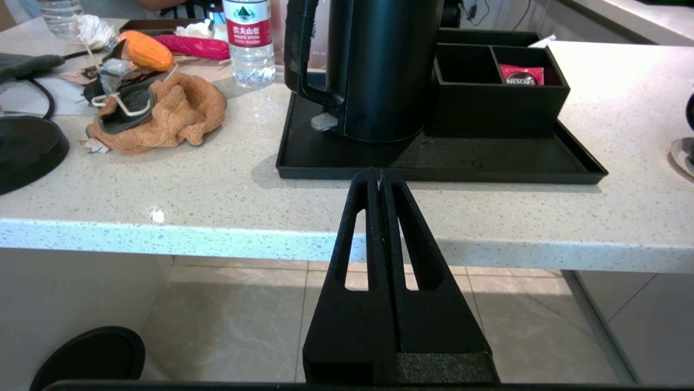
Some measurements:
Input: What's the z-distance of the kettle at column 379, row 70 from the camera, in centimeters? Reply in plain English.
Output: Looks like 38.7 centimetres.
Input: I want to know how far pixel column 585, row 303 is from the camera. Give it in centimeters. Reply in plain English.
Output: It's about 130.3 centimetres away.
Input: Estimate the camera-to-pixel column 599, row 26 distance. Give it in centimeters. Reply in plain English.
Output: I'd say 115.6 centimetres.
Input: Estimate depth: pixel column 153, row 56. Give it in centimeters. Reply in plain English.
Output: 56.3 centimetres or so.
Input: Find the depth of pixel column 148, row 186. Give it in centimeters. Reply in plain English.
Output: Around 37.9 centimetres.
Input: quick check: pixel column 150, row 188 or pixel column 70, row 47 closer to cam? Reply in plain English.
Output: Pixel column 150, row 188 is the nearer one.
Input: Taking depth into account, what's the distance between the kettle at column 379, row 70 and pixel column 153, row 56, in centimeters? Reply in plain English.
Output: About 40.1 centimetres apart.
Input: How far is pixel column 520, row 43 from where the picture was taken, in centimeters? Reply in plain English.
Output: Roughly 50.9 centimetres from the viewpoint.
